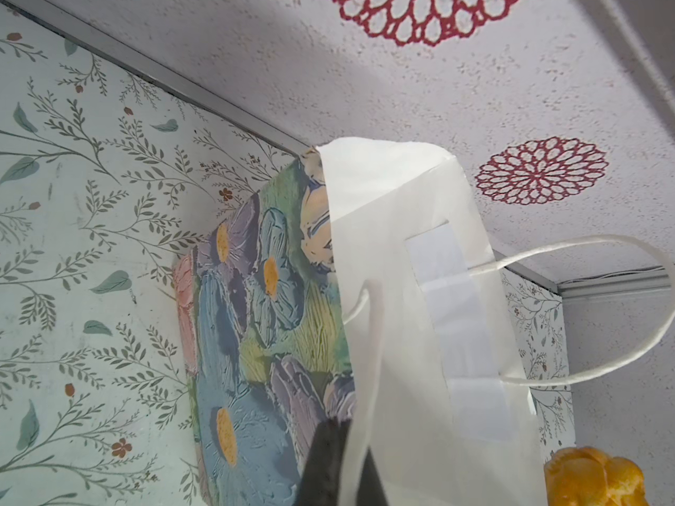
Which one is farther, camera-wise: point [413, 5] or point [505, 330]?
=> point [413, 5]
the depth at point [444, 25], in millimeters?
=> 326
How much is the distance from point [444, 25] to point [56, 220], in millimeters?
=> 391
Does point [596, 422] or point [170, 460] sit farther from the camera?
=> point [596, 422]
